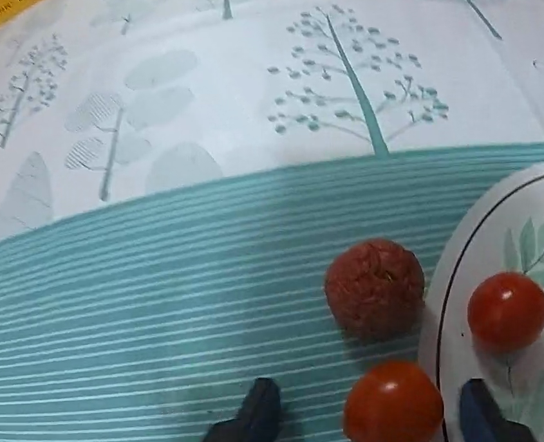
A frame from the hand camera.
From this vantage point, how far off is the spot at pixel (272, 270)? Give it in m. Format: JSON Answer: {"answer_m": 0.142}
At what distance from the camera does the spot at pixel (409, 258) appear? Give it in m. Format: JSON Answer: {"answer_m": 0.110}
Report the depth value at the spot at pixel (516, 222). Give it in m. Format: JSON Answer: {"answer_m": 0.136}
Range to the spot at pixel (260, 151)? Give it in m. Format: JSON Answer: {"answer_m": 0.170}
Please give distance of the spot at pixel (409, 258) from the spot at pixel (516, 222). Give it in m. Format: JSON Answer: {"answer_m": 0.064}
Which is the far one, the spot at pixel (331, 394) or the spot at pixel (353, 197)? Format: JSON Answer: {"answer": "spot at pixel (353, 197)"}
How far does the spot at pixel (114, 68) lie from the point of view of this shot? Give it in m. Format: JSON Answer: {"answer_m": 0.225}
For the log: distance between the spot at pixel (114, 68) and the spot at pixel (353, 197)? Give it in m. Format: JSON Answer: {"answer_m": 0.177}
